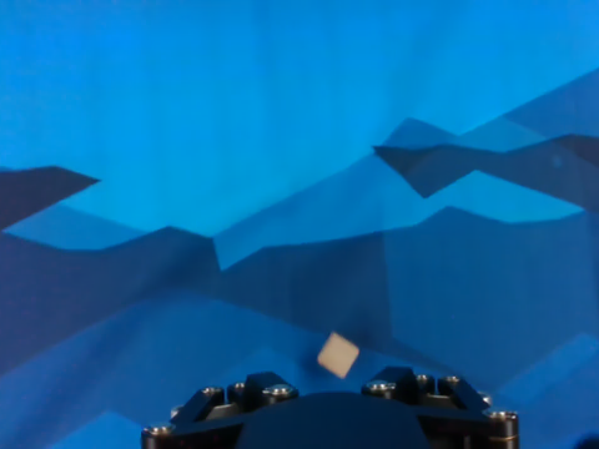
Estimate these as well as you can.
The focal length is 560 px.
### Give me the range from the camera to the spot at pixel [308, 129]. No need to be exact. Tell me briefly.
38 centimetres, roughly.

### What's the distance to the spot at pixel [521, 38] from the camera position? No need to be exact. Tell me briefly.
Close to 38 centimetres.

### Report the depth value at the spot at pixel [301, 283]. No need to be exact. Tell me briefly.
Its depth is about 37 centimetres.

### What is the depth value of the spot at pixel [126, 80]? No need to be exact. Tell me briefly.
Roughly 38 centimetres.

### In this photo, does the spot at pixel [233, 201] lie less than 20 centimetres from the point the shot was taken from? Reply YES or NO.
NO

